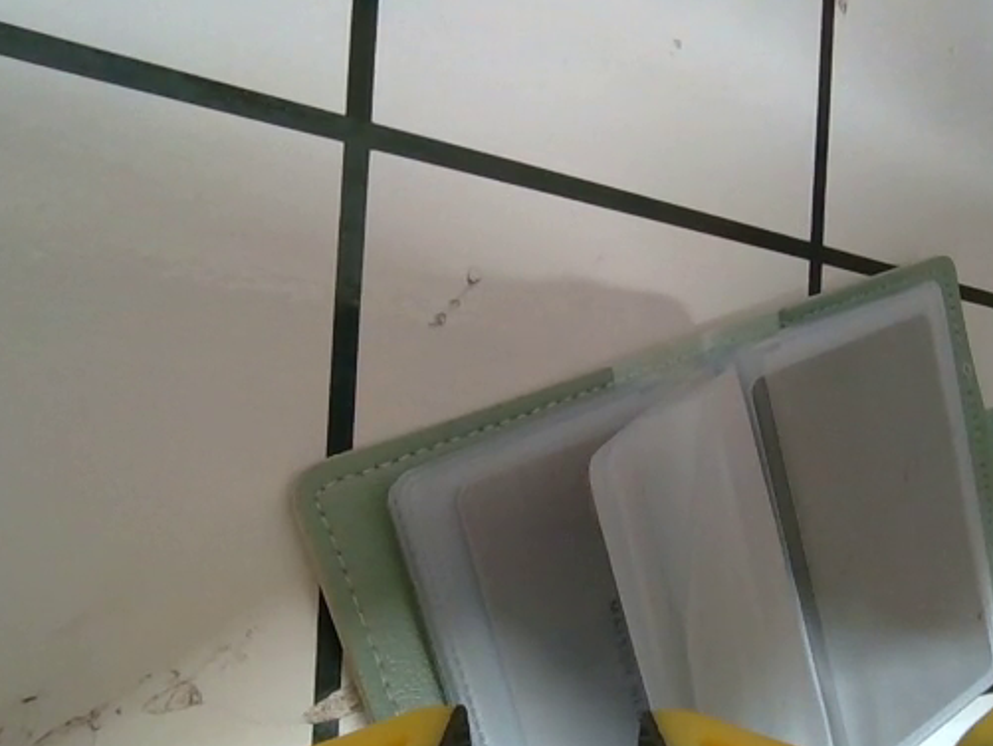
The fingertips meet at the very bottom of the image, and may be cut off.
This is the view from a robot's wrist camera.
[INFO] distance from fingertips to the card holder seen at (353, 574): 4.1 cm.
